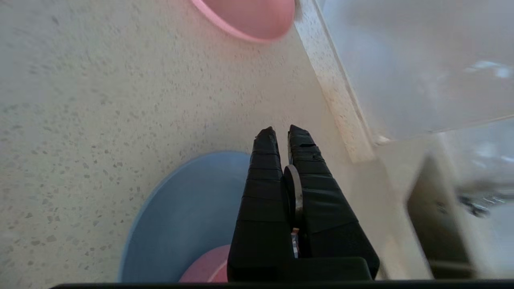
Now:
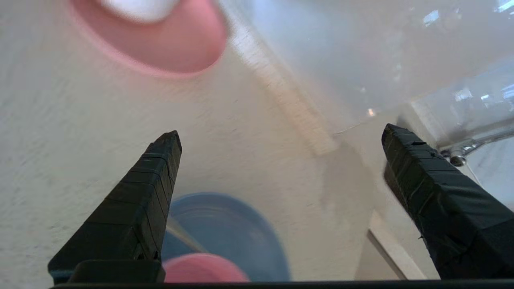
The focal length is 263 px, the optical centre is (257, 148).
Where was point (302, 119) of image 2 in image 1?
[345, 120]
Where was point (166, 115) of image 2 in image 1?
[223, 73]
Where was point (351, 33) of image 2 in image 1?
[427, 40]
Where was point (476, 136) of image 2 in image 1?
[504, 191]
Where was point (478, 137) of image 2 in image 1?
[506, 192]
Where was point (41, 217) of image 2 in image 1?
[86, 133]
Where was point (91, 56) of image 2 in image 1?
out of view
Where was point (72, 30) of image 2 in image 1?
out of view
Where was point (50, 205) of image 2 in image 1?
[98, 123]
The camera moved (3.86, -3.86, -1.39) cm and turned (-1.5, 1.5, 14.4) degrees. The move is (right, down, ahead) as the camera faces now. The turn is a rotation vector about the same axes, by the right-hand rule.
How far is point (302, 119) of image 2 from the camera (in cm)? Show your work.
Same point in image 1: (345, 120)
Lens distortion: small
Corrected for the turn = (345, 120) rotated by (1.5, -1.5, -14.4) degrees = (327, 93)
Shift in y = 93 - 119 = -26 px
Pixels from centre = 93 - 148 = -55 px
Depth = (focal length · move down - pixels from centre · move ahead) / shift = (263 · (-3.86) - (-55) · (-1.39)) / (-26) = (-1015.18 - 76.45) / (-26) = -1091.63 / (-26) = 42.0 cm
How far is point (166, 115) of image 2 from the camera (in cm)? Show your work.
Same point in image 1: (223, 73)
Lens distortion: small
Corrected for the turn = (223, 73) rotated by (1.5, -1.5, -14.4) degrees = (197, 77)
Shift in y = 77 - 115 = -38 px
Pixels from centre = 77 - 148 = -71 px
Depth = (focal length · move down - pixels from centre · move ahead) / shift = (263 · (-3.86) - (-71) · (-1.39)) / (-38) = (-1015.18 - 98.69) / (-38) = -1113.87 / (-38) = 29.3 cm
